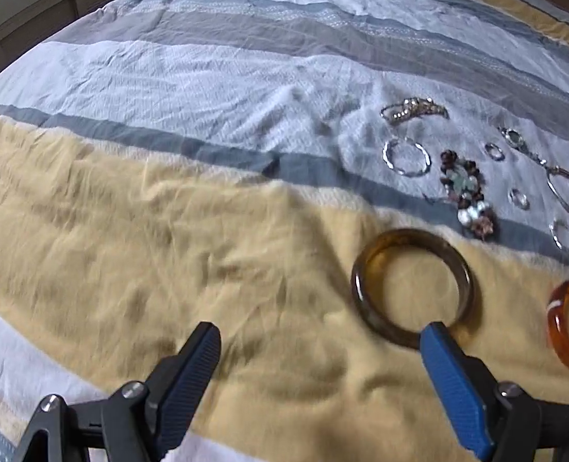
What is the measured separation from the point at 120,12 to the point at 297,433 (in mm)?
778

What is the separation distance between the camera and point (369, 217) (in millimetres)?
197

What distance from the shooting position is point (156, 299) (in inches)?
6.64

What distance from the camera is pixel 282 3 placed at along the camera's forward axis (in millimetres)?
482

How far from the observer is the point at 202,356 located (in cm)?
9.9

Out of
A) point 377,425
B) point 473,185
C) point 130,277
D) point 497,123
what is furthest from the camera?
point 497,123

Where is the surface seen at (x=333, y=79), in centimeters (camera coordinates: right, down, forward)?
(4.6, -15.4, 29.1)

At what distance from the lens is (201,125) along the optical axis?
251 mm

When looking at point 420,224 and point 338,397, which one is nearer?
point 338,397

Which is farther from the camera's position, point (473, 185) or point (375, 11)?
point (375, 11)

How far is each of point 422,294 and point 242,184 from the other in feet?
0.445

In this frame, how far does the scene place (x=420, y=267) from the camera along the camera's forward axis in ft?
0.579

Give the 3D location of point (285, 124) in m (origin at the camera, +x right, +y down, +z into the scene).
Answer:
(0.000, -0.086, 0.248)

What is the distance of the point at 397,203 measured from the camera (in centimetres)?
20.6

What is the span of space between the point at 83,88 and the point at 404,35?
1.515 feet

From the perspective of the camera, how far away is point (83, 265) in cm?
17.9

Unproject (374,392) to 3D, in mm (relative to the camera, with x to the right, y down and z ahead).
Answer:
(42, 79, 136)

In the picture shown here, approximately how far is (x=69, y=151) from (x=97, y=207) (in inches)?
3.35

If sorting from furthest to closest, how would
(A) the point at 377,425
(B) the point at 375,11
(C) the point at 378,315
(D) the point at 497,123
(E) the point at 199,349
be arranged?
(B) the point at 375,11, (D) the point at 497,123, (C) the point at 378,315, (A) the point at 377,425, (E) the point at 199,349

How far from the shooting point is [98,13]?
0.492 meters

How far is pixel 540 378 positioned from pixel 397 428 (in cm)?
9.8

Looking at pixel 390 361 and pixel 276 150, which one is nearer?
pixel 390 361

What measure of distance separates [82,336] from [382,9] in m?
0.688
